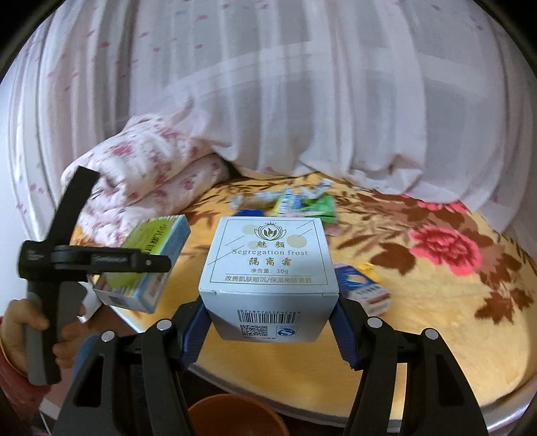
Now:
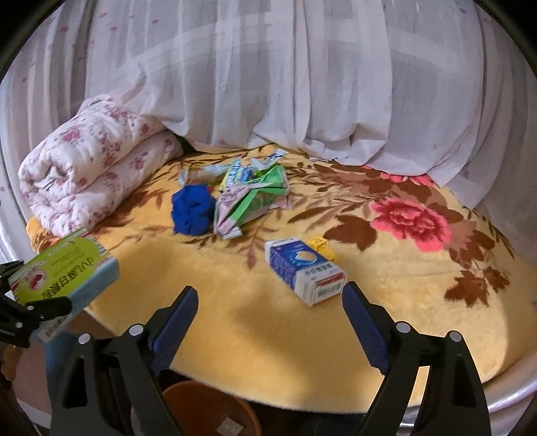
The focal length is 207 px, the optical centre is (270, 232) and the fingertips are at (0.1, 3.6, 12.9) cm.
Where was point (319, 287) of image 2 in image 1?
[370, 305]
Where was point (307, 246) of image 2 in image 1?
[356, 270]
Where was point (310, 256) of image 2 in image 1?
[360, 279]
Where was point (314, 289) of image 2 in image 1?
[365, 307]
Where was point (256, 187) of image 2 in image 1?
[310, 215]
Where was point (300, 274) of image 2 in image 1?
[352, 294]
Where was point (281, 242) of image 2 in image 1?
[333, 266]
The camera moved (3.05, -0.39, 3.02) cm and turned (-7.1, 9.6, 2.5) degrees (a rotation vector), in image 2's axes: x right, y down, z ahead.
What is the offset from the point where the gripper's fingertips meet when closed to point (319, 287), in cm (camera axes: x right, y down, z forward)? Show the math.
Match in image 1: (370, 305)
Lens distortion: too large to triangulate
Depth by eye ≈ 20.7 cm
Right of the camera ≈ 5.1 cm
Down from the camera ≈ 5.7 cm
Offset = (right, down, depth) - fingertips = (5.1, 5.7, 20.7) - (0.1, 3.6, 12.9) = (5.0, 2.1, 7.8) cm
Would closing now pinch that exact spot? no
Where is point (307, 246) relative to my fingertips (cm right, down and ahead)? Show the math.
Match in image 1: (356, 270)
Lens distortion: too large to triangulate
Depth by eye ≈ 28.0 cm
Right of the camera = (x - centre x) * depth / focal length = (307 - 270) * 28.0 / 207 = 5.0 cm
Down from the camera = (y - centre y) * depth / focal length = (246 - 232) * 28.0 / 207 = 1.9 cm
Offset = (right, down, depth) - fingertips = (5.0, 1.9, 28.0) - (0.1, 3.6, 12.9) = (4.9, -1.7, 15.1) cm
Would closing now pinch that exact spot? no
